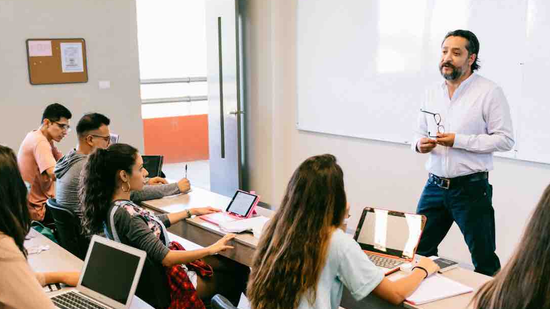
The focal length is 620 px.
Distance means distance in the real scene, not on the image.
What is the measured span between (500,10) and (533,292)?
3.10m

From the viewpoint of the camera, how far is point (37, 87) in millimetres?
5877

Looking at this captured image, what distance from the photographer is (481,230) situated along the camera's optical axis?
10.5 ft

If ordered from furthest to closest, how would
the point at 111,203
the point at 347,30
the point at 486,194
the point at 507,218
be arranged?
the point at 347,30 > the point at 507,218 > the point at 486,194 > the point at 111,203

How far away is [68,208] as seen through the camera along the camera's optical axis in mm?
3087

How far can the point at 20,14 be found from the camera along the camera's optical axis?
5695mm

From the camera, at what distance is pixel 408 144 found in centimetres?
480

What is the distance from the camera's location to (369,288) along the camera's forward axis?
74.8 inches

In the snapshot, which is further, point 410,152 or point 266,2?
point 266,2

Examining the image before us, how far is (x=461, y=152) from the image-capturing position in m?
3.25

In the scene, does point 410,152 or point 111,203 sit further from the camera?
point 410,152

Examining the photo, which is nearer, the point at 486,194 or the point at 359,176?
the point at 486,194

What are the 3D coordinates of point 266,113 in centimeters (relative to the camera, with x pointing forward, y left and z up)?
(624, 9, 41)

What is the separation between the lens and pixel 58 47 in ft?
19.4

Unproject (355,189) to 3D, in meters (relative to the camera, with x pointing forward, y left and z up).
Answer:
(5.35, -0.68, -0.30)

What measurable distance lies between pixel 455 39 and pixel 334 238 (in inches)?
70.9

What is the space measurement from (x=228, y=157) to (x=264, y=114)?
0.69m

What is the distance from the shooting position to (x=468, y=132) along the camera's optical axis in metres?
3.31

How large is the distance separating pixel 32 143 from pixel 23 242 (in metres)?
2.44

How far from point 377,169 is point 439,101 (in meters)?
1.70

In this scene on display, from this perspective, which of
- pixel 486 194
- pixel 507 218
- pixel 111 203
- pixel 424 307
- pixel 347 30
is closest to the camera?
pixel 424 307

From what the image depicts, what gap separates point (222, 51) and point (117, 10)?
115 centimetres

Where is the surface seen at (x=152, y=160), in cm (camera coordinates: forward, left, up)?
(404, 81, -4)
